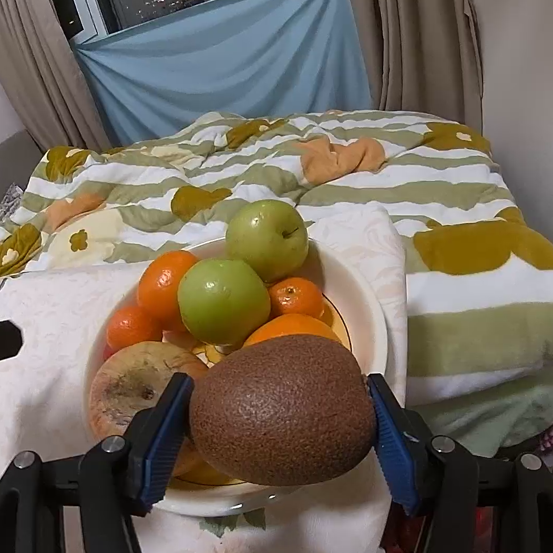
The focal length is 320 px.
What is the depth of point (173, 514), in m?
0.15
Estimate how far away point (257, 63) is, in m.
1.12
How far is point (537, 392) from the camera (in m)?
0.33
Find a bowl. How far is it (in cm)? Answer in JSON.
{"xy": [358, 313], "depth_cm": 18.7}
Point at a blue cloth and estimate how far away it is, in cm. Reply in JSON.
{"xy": [270, 49], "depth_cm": 106.2}
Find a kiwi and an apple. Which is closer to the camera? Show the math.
Kiwi: pixel (285, 410), depth ≈ 8.8 cm
Apple: pixel (267, 232), depth ≈ 18.9 cm
Depths: 8.8 < 18.9
Closer: kiwi
